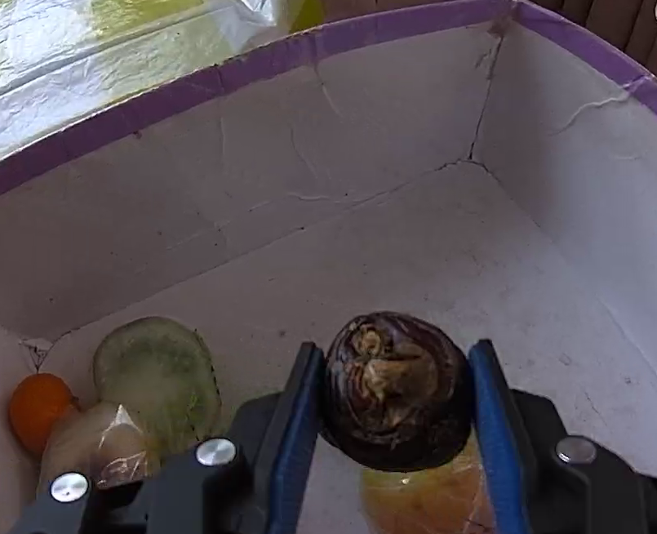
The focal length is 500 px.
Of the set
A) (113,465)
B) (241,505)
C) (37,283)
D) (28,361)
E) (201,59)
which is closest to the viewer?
(241,505)

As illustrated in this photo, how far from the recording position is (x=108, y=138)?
0.575 feet

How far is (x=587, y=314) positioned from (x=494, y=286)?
52 mm

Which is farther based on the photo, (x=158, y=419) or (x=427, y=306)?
(x=427, y=306)

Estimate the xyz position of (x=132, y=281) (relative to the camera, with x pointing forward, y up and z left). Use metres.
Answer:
(0.243, -0.008, 0.100)

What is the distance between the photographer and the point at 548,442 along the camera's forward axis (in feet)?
0.261

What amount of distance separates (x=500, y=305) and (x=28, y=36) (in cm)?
29.0

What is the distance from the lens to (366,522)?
0.194 meters

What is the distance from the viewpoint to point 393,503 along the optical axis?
0.170 meters

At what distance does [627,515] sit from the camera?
0.188ft

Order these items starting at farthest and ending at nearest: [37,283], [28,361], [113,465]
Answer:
[28,361] → [37,283] → [113,465]

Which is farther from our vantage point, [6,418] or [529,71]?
[529,71]

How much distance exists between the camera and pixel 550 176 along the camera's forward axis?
0.803 ft

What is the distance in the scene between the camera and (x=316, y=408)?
109mm

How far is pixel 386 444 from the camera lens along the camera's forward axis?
10.2 centimetres

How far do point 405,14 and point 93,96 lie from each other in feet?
0.439

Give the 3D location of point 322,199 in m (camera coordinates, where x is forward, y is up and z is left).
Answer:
(0.266, 0.036, 0.003)

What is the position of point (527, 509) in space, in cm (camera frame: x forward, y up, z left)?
(6.7, -3.8, -2.9)

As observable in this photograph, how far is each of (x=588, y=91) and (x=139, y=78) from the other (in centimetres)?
19.6

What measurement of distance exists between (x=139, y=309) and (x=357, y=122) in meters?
0.147

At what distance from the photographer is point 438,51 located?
0.214m

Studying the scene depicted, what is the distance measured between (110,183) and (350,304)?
12.8 centimetres

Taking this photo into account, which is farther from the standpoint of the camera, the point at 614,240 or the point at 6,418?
the point at 614,240
